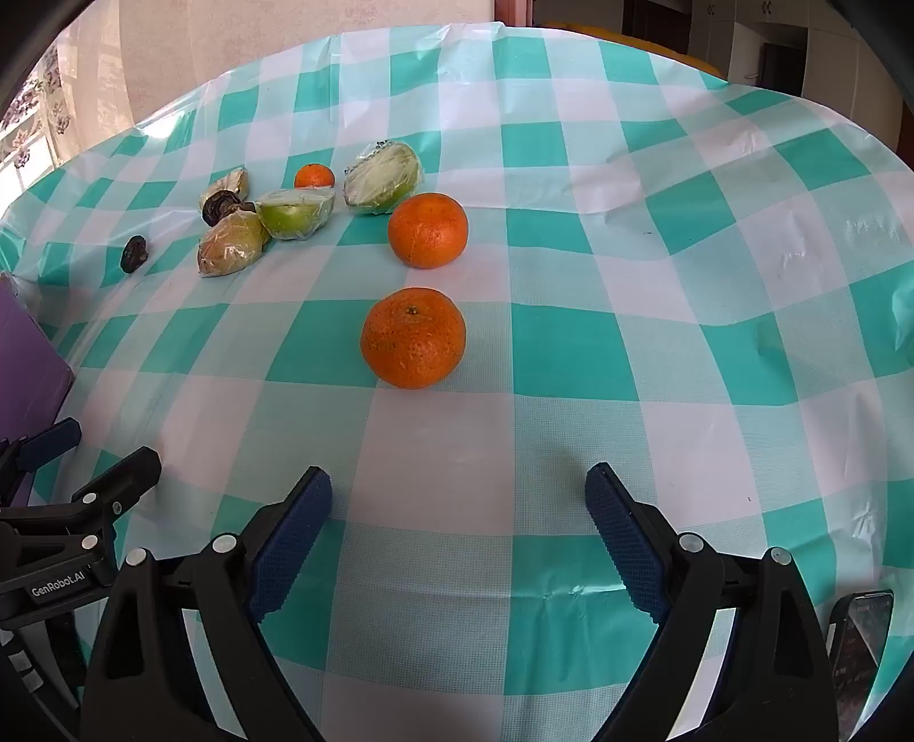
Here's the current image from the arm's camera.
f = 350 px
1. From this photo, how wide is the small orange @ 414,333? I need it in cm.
It measures about 4.1 cm.
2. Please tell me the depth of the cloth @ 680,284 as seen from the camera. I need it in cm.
The depth is 18.9 cm.
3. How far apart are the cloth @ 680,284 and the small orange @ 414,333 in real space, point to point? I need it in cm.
Looks like 17.7 cm.
